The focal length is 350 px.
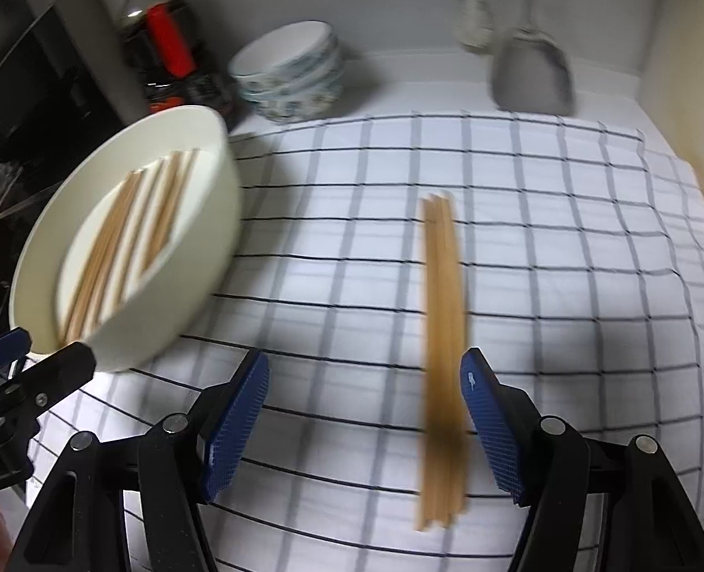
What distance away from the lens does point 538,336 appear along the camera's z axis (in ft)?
0.66

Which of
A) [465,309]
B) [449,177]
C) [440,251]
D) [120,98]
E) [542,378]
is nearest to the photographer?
[542,378]

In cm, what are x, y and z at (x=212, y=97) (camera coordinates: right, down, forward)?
(-16.9, -22.3, 34.6)

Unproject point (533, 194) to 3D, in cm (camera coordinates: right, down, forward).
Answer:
(15.2, -7.7, 25.6)

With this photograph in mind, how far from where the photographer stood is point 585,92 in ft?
1.06

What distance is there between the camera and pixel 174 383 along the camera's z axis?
0.769 ft

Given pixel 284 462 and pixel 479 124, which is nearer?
pixel 284 462

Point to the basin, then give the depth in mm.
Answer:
[206,241], 224 mm

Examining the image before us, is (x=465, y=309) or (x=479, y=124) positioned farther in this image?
(x=479, y=124)

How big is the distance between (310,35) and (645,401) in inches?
17.62

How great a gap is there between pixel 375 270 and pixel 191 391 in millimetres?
164

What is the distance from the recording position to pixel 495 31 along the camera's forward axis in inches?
11.54

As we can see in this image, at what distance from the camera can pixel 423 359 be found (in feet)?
0.69

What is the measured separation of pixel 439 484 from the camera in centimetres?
16.9

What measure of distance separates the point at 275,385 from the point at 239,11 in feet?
1.39

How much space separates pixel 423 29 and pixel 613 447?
42.8cm

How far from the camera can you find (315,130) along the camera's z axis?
0.32 m

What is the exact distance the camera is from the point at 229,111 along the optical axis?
382 mm
